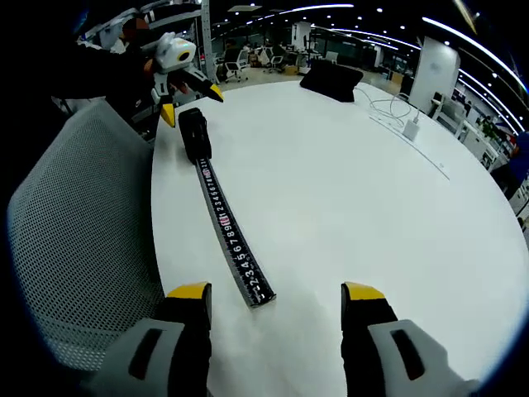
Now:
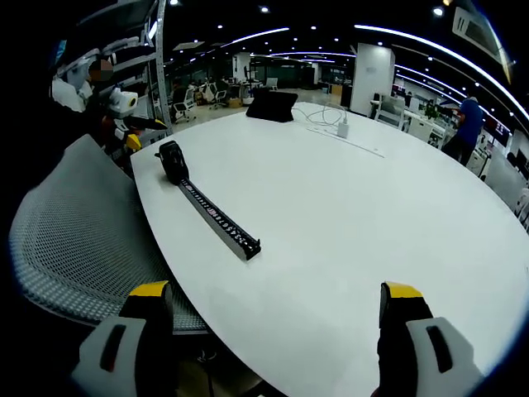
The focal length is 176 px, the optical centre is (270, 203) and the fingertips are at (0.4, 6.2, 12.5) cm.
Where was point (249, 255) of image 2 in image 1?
[257, 303]
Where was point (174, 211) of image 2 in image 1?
[182, 203]
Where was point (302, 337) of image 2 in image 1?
out of view
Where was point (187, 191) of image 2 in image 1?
[202, 178]
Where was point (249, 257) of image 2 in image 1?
[257, 304]
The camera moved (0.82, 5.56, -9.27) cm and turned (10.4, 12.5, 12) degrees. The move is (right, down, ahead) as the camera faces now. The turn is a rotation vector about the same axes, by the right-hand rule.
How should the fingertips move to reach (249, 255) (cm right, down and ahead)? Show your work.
Same point in image 1: (257, 303)
Lens distortion: too large to triangulate
Estimated depth: about 21.5 cm
Right of the camera: about -2.8 cm
Down from the camera: about 6.7 cm
Offset = (right, down, depth) - fingertips = (-2.8, 6.7, 21.5) - (0.4, 6.2, 12.5) = (-3.2, 0.5, 9.0) cm
Between the fingers? no
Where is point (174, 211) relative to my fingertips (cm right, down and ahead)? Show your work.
Same point in image 1: (182, 203)
Lens distortion: large, but it has little effect on this depth
Corrected for the turn = (182, 203) rotated by (-10.4, -12.5, -12) degrees = (130, 264)
Shift in y = 264 - 211 = 53 px
Pixels from centre = 264 - 203 = 61 px
Depth = (focal length * move down - pixels from centre * move ahead) / shift = (176 * 5.56 - 61 * (-9.27)) / 53 = (978.56 - (-565.47)) / 53 = 1544.03 / 53 = 29.1 cm
Right of the camera: about -17.8 cm
Down from the camera: about 1.5 cm
Offset = (right, down, depth) - fingertips = (-17.8, 1.5, 29.1) - (0.4, 6.2, 12.5) = (-18.2, -4.7, 16.6) cm
Between the fingers? no
